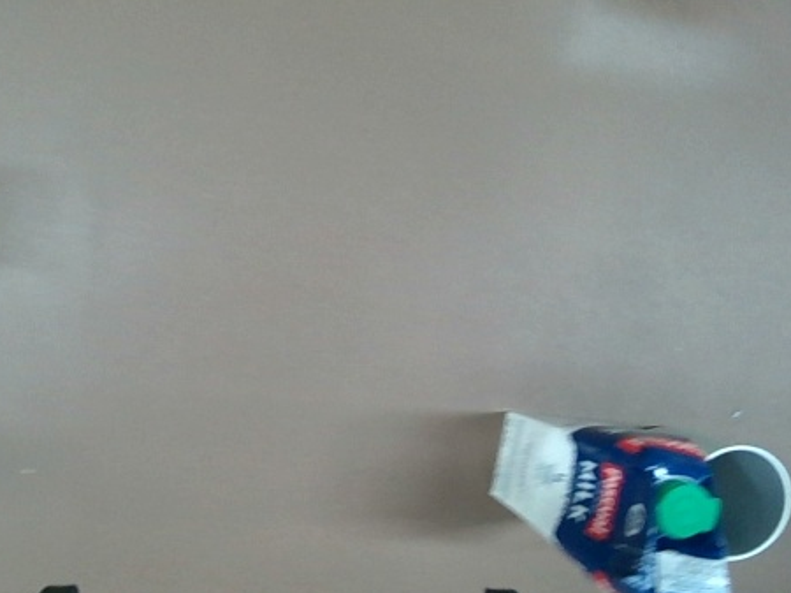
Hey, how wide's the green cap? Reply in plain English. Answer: I'd estimate 37 millimeters.
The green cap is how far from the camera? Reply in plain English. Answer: Approximately 368 millimeters.
